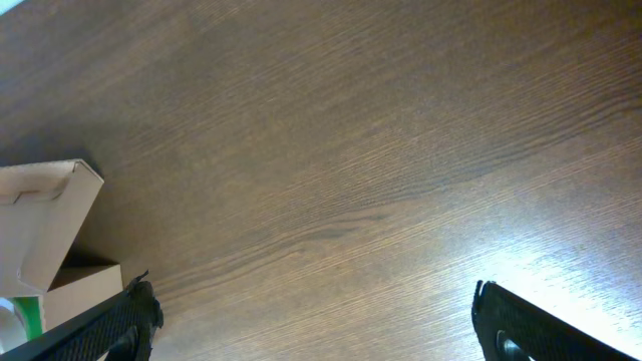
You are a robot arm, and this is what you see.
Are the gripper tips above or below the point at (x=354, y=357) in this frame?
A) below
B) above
B

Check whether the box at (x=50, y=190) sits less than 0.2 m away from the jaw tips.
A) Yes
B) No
B

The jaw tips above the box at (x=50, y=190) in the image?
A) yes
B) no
B

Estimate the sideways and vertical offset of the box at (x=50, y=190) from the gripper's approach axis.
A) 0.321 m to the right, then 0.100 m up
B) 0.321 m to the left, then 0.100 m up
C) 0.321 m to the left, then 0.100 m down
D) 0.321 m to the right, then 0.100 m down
C

